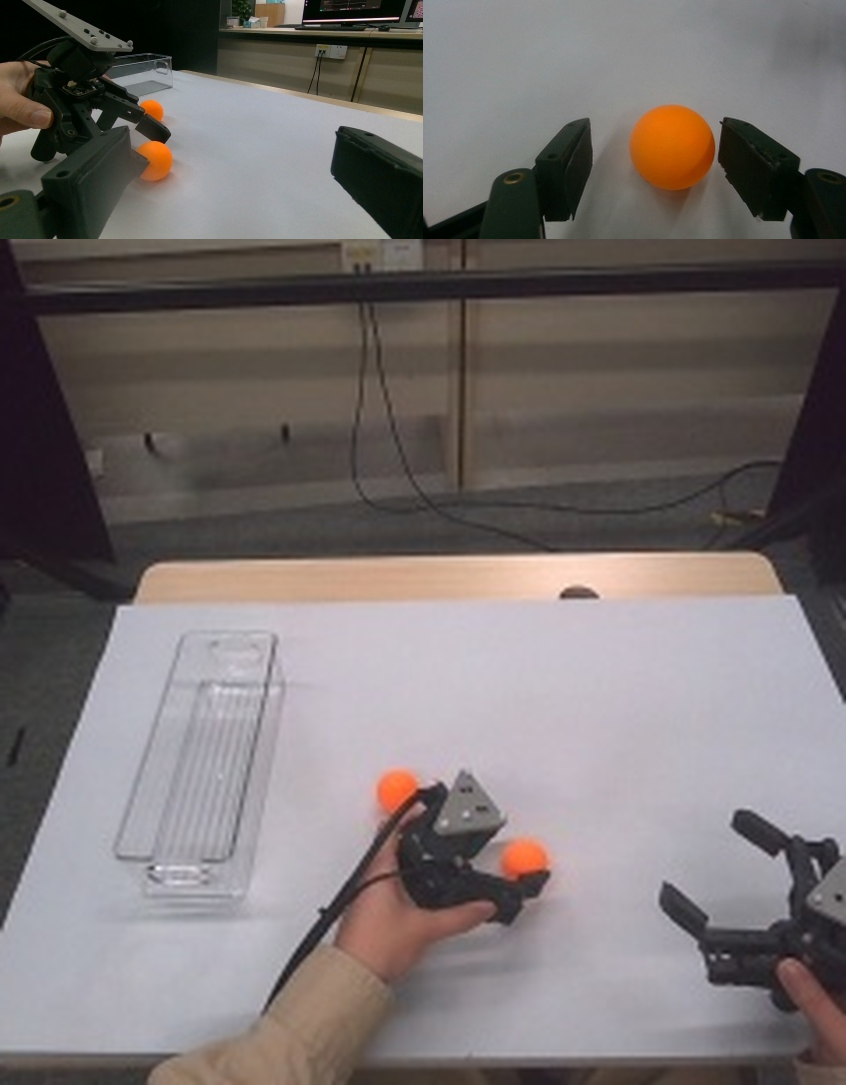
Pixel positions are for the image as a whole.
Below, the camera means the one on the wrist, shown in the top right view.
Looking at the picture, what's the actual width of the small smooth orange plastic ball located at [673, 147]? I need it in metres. The small smooth orange plastic ball located at [673, 147]: about 0.037 m.
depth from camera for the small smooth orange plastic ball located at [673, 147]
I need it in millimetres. Close to 88 mm.
